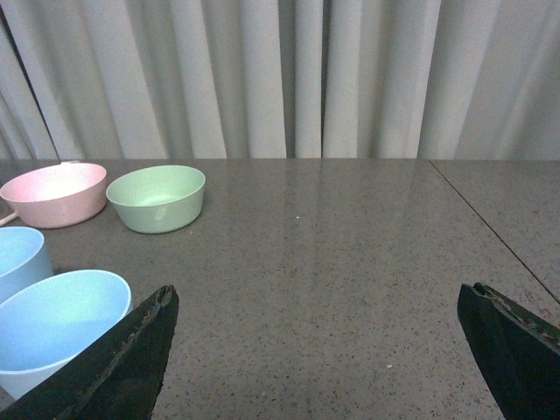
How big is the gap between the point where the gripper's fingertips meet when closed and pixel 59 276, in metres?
0.20

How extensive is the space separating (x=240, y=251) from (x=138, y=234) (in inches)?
5.08

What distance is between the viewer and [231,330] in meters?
0.29

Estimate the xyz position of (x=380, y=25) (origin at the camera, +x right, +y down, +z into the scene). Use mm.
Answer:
(156, -295, 541)

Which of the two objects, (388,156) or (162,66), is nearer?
(162,66)

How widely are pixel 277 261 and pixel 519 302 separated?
0.23 m

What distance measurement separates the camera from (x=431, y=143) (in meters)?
0.63

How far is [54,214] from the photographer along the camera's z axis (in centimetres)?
40.9

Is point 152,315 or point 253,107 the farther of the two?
point 253,107

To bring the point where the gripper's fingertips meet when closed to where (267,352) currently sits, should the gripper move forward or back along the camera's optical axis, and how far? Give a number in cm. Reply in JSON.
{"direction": "forward", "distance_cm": 16.7}

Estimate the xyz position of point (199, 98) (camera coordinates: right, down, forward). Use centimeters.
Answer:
(-13.4, -19.2, 57.8)

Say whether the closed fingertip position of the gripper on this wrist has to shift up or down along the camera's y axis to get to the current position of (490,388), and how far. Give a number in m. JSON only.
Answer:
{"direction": "down", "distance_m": 0.023}

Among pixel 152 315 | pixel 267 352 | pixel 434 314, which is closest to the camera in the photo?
pixel 152 315

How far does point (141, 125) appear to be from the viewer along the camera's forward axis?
0.61 metres

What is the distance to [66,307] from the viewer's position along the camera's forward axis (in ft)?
0.77

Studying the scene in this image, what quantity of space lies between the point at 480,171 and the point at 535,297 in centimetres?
30.8

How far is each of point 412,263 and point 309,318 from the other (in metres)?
0.14

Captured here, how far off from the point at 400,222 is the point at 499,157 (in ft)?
1.27

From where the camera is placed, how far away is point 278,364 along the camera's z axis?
0.26 meters

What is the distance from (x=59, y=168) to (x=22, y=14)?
254mm

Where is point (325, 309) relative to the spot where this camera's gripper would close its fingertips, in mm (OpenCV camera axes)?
(32, 61, 205)

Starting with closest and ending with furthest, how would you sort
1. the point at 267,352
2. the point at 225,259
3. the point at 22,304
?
1. the point at 22,304
2. the point at 267,352
3. the point at 225,259

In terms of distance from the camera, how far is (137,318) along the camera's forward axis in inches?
3.16

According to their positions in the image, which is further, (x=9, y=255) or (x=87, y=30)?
(x=87, y=30)

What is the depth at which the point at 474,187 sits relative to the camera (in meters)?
0.52

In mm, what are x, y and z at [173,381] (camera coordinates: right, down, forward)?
(-76, 120, 247)

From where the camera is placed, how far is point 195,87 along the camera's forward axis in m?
0.57
